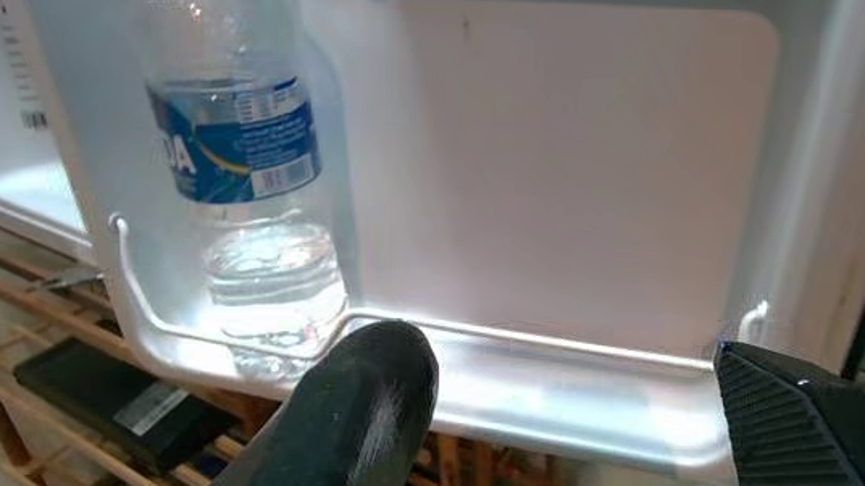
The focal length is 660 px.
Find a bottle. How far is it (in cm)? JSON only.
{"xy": [217, 26], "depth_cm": 24.4}
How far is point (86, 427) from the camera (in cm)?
67.6
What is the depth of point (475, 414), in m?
0.294
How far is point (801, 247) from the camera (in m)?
0.233
